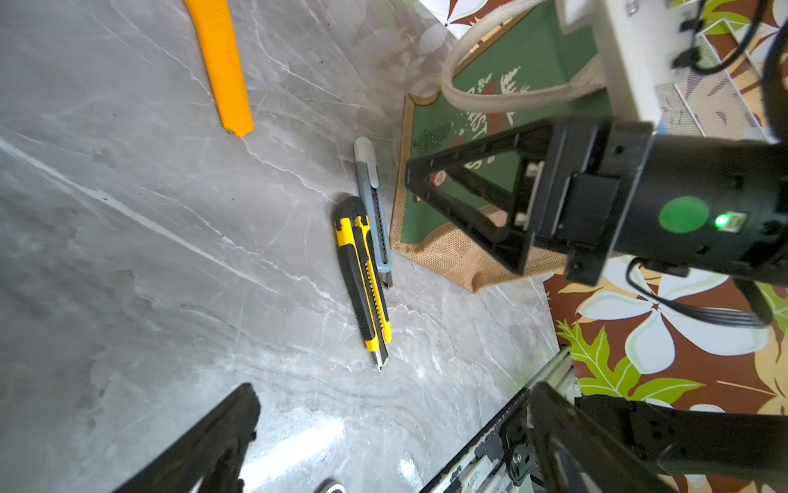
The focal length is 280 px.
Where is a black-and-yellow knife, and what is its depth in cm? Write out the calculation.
Position in the image: (351, 221)
Endpoints: (345, 199), (380, 369)
Size in the image = sqrt((380 - 345)^2 + (369 - 199)^2) = 174 px
Physical size: about 16.1 cm
Distance = focal length * physical size / size in the image = 280 * 16.1 / 174 = 25.9 cm
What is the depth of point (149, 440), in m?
0.153
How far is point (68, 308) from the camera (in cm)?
14.4
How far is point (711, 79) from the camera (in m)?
0.517
